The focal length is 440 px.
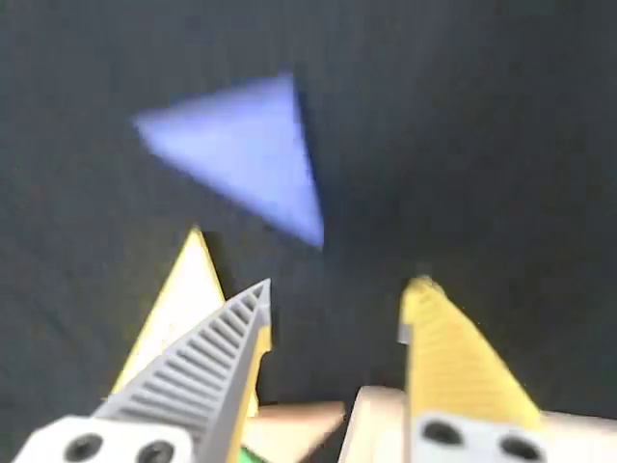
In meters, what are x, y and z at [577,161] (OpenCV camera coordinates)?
(0.097, -0.022, 0.153)

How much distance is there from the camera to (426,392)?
88mm

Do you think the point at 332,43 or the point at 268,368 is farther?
the point at 268,368

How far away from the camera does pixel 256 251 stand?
0.514 feet

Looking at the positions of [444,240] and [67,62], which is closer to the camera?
[67,62]

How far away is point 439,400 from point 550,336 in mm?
109

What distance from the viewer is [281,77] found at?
0.459 ft

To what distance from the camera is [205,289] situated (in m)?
0.157

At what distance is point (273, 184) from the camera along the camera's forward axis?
0.150m

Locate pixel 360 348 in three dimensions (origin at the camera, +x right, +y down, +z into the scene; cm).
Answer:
(2.4, 4.7, 16.9)

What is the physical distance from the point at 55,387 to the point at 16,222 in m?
0.063

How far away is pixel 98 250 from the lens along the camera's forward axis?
15.2 centimetres

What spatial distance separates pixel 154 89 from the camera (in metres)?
0.138

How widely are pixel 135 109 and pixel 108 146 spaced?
0.015 meters

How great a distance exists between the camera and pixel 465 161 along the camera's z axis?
151 millimetres

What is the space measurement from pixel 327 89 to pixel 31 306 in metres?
0.127
